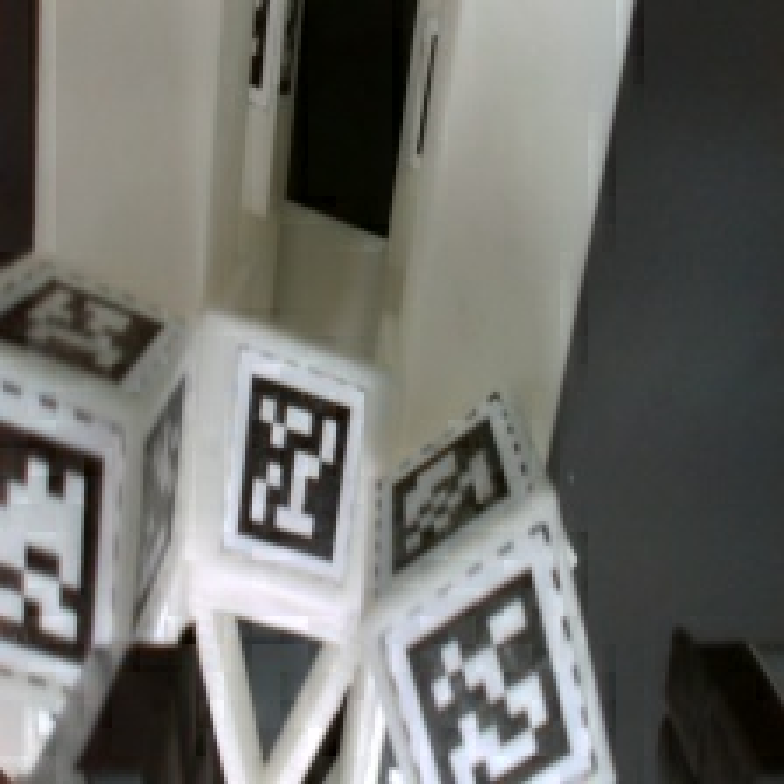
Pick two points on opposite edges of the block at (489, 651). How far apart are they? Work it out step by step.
Real size: about 3.1 cm
Opposite edges: (377, 674), (583, 632)
Apparent size = sqrt((583 - 377)^2 + (674 - 632)^2) = 210 px
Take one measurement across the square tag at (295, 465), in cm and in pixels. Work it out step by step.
Real size: about 2.4 cm
Opposite edges: (231, 458), (353, 472)
Apparent size = sqrt((353 - 231)^2 + (472 - 458)^2) = 123 px
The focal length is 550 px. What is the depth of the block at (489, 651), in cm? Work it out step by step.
Depth = focal length * real size / apparent size = 550 * 3.1 / 210 = 8.1 cm
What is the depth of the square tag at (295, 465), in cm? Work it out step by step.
Depth = focal length * real size / apparent size = 550 * 2.4 / 123 = 10.7 cm
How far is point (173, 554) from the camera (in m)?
0.106
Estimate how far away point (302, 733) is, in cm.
13.4
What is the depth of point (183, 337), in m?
0.098
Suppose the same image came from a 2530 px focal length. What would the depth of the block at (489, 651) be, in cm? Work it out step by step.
Depth = focal length * real size / apparent size = 2530 * 3.1 / 210 = 37.3 cm
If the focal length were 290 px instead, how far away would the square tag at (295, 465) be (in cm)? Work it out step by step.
Depth = focal length * real size / apparent size = 290 * 2.4 / 123 = 5.7 cm
